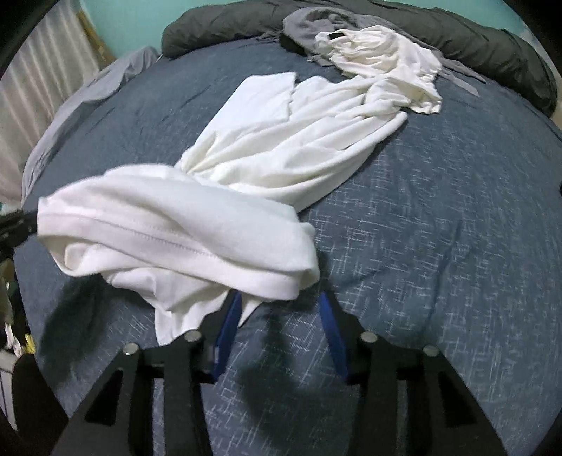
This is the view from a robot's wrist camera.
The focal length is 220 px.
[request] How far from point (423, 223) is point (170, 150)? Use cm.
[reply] 31.9 cm.
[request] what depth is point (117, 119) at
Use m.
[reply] 0.417 m.
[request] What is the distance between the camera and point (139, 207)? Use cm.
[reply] 10.5 cm.
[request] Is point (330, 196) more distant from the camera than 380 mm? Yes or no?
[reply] No.
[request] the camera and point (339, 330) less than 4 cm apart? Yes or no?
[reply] No.
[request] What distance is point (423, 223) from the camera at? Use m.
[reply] 0.161 m.
